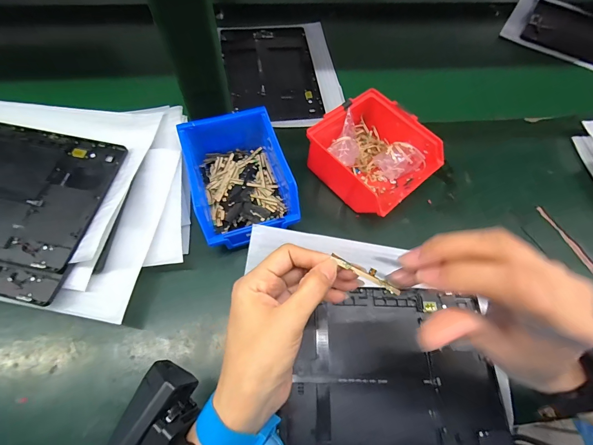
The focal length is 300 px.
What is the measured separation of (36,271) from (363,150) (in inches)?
15.60

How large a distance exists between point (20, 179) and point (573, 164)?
726mm

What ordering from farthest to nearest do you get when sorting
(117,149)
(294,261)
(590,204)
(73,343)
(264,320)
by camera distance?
(590,204), (117,149), (73,343), (294,261), (264,320)

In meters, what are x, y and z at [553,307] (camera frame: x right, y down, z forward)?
(0.120, 0.040, 0.142)

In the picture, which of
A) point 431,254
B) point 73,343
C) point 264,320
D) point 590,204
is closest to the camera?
point 431,254

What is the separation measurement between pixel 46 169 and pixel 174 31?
21.2cm

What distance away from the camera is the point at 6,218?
312mm

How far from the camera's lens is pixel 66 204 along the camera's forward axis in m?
0.327

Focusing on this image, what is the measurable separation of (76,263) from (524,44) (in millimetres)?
810

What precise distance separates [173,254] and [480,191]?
401mm

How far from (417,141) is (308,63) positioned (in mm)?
256

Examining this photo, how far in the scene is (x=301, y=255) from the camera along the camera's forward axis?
0.755 ft

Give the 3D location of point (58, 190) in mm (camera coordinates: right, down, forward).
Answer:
(-260, -35, 332)

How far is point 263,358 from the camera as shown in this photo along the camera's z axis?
19.1cm

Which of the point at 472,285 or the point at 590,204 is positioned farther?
the point at 590,204

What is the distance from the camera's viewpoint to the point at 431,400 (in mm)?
294

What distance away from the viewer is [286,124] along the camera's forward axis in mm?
452

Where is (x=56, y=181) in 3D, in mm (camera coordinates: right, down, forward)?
(-264, -45, 335)

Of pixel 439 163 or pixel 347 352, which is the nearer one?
pixel 347 352

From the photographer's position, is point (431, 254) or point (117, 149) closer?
point (431, 254)

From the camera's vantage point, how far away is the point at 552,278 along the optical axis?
149 mm

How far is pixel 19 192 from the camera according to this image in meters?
0.327

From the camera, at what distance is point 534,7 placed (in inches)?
24.60
